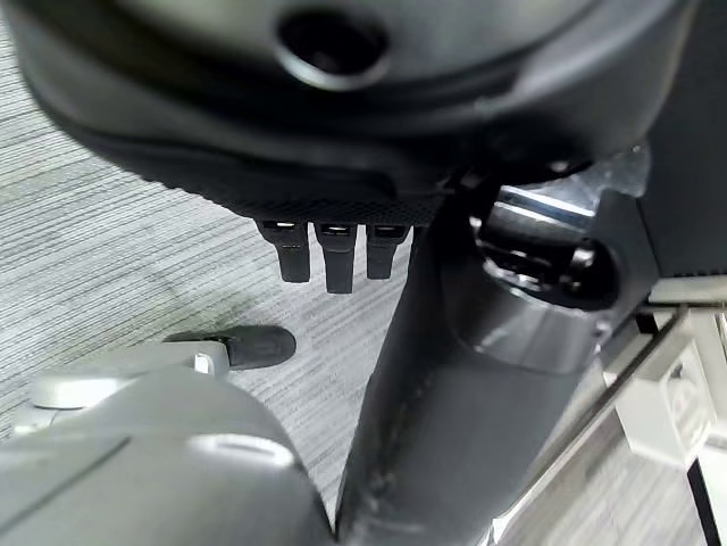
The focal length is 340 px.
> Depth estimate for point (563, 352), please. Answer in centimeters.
~6.7 centimeters
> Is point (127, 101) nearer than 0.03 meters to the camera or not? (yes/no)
No
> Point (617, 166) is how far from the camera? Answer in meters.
~0.064 meters
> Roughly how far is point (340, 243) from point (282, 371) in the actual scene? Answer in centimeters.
~51.2 centimeters
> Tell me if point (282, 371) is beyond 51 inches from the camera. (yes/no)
No
